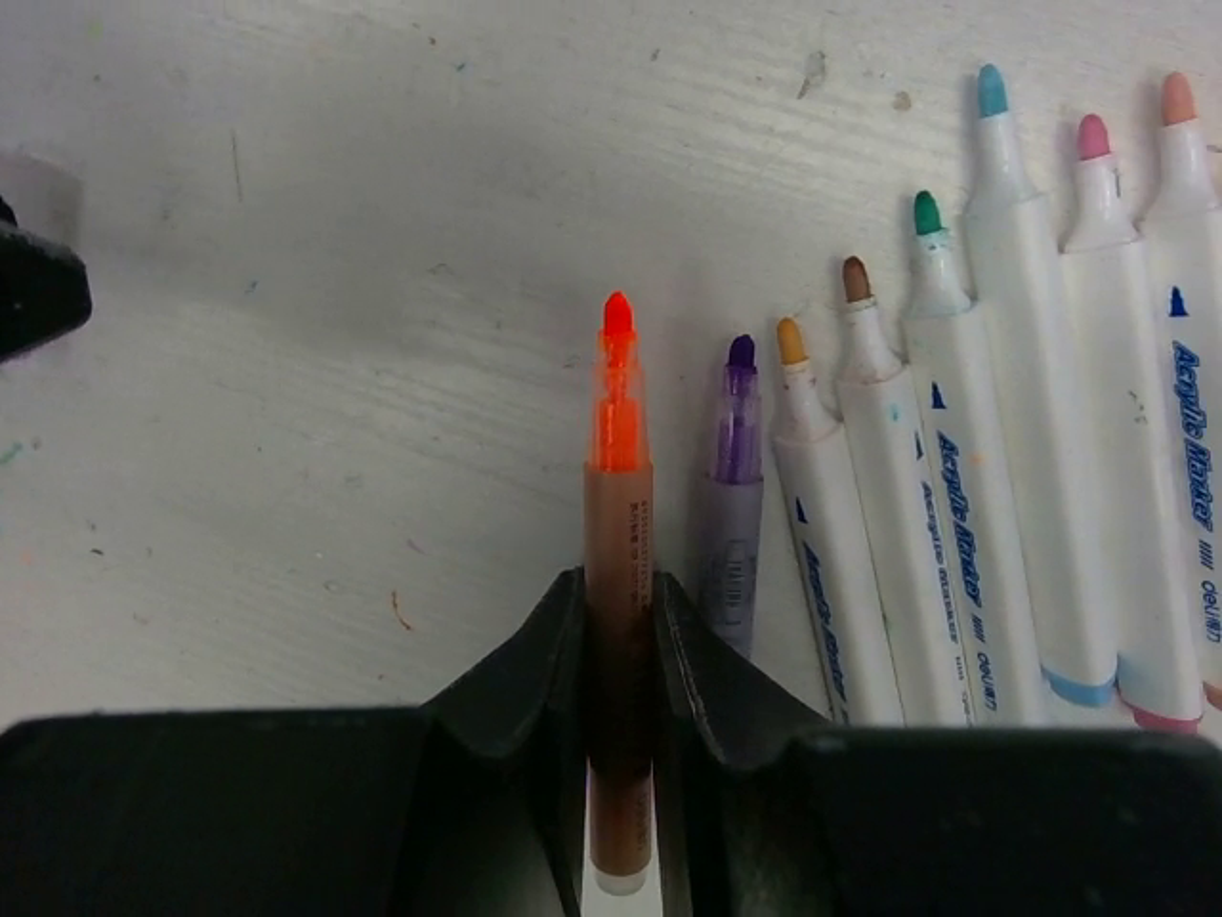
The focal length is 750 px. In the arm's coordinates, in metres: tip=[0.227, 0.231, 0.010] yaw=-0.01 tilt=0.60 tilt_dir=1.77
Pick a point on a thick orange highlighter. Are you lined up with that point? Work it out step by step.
Thick orange highlighter: at (621, 715)
Spot straight below the gripper: (619, 560)
Offset right in the image ≈ 0.004 m
Offset up in the image ≈ -0.014 m
Image right, in the arm's axes = (cos(yaw), sin(yaw)) = (cos(-0.01), sin(-0.01)) = (1.000, -0.010)
Image up, in the arm's axes = (-sin(yaw), cos(yaw)) = (0.010, 1.000)
Move = offset right · image right + offset up · image up = 0.004 · (1.000, -0.010) + (-0.014) · (0.010, 1.000) = (0.004, -0.014) m
Goal = tip + move = (0.227, 0.231) + (0.004, -0.014) = (0.231, 0.217) m
Distance to move = √(0.004² + (-0.014)²) = 0.015 m
Lined up (within 0.02 m)? 0.015 < 0.02, so yes
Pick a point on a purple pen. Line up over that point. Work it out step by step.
Purple pen: at (736, 486)
Spot straight below the gripper: (619, 560)
Offset right in the image ≈ 0.022 m
Offset up in the image ≈ 0.017 m
Image right, in the arm's axes = (cos(yaw), sin(yaw)) = (cos(-0.01), sin(-0.01)) = (1.000, -0.010)
Image up, in the arm's axes = (-sin(yaw), cos(yaw)) = (0.010, 1.000)
Move = offset right · image right + offset up · image up = 0.022 · (1.000, -0.010) + 0.017 · (0.010, 1.000) = (0.022, 0.017) m
Goal = tip + move = (0.227, 0.231) + (0.022, 0.017) = (0.249, 0.248) m
Distance to move = √(0.022² + 0.017²) = 0.028 m
Already lined up (within 0.02 m)? 0.028 ≥ 0.02, so no
